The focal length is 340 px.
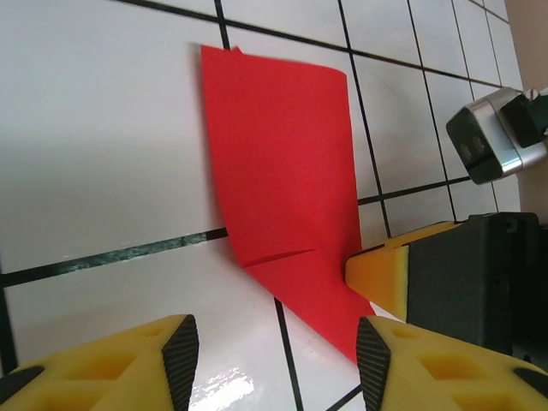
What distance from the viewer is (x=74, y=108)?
118 millimetres

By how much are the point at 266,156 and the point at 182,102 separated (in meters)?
0.046

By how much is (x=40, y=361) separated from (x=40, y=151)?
7.1 centimetres

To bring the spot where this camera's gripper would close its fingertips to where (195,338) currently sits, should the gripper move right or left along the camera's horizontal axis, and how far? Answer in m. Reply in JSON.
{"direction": "left", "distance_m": 0.023}

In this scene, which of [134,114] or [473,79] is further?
[473,79]

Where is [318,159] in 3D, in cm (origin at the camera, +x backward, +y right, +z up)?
(-18.8, 2.5, 2.6)

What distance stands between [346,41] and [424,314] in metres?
0.175

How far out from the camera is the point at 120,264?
0.394 ft

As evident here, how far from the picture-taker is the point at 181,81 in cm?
14.5

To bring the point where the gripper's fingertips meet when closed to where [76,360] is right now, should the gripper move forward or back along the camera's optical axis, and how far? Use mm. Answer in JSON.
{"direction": "back", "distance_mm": 27}

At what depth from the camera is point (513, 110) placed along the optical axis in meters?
0.159

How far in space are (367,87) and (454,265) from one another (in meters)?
0.138

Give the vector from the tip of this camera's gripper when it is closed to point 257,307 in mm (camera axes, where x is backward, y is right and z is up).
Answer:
(-59, -8, -11)

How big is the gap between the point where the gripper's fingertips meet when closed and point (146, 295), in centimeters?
5.6

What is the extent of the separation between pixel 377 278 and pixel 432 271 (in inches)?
1.01

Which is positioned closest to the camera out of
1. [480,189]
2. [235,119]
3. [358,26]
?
[235,119]

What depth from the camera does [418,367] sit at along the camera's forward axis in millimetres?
65

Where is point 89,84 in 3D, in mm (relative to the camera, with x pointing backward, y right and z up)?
(-122, -66, 45)

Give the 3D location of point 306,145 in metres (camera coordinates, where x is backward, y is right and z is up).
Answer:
(-0.184, 0.018, 0.033)

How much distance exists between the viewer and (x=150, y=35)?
0.456 ft

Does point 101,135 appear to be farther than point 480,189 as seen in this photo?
No

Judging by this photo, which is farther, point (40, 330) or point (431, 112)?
point (431, 112)

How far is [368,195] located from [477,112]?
0.074 meters

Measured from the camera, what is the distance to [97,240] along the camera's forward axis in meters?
0.116

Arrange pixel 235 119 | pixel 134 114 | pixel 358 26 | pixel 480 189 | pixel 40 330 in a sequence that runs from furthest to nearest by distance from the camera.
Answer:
1. pixel 480 189
2. pixel 358 26
3. pixel 235 119
4. pixel 134 114
5. pixel 40 330

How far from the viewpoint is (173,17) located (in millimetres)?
147

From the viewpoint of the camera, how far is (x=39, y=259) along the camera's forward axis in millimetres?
106
